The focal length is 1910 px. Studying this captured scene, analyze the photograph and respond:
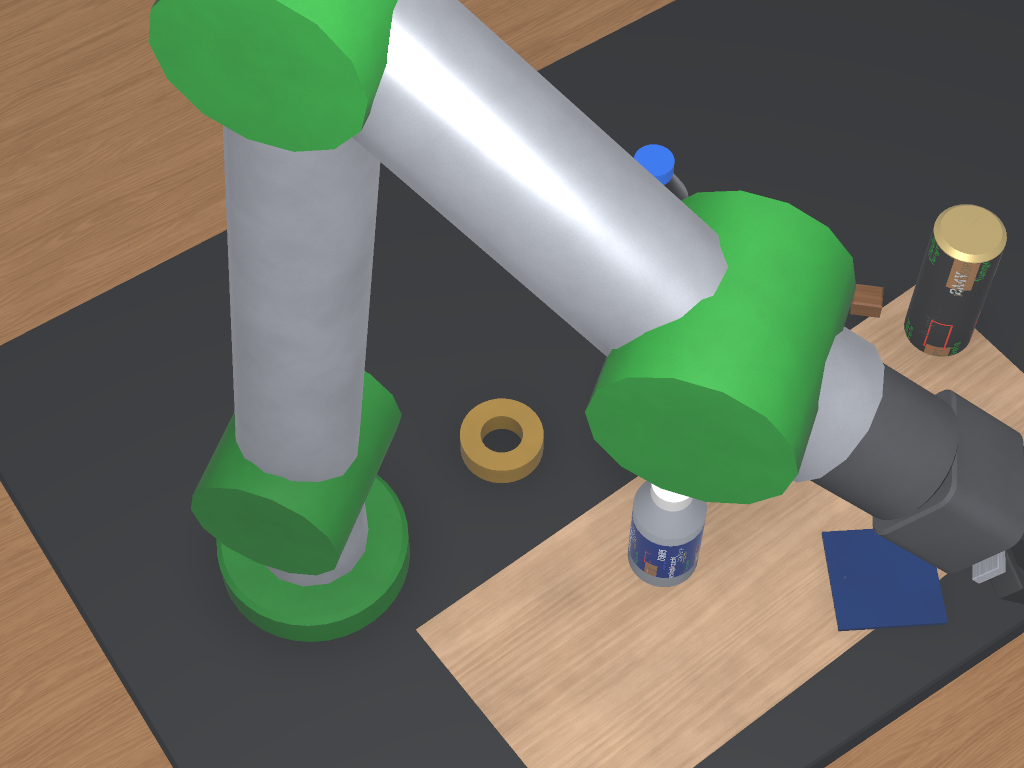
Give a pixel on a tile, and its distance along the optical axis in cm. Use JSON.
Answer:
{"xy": [880, 583], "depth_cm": 138.9}

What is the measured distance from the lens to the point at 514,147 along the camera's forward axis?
2.837ft

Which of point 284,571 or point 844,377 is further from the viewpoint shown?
point 284,571

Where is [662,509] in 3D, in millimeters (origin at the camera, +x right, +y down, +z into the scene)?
(104, 86, 1318)

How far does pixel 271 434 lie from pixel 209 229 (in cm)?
155.7

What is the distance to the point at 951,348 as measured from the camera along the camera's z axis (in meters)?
1.482

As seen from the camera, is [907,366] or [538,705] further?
[907,366]

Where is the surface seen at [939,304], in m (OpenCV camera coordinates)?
(0.321, -0.060, 1.437)

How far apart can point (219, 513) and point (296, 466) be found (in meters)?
0.083

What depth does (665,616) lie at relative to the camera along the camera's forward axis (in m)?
1.379

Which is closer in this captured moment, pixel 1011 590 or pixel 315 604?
pixel 1011 590

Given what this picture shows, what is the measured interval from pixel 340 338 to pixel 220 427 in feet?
1.321

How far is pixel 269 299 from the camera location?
104.0 centimetres

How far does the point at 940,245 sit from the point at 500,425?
1.159 ft

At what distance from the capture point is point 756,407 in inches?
34.25

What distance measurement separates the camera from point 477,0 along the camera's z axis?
291.6cm

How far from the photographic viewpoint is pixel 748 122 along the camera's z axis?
5.326ft

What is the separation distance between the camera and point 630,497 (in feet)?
4.693
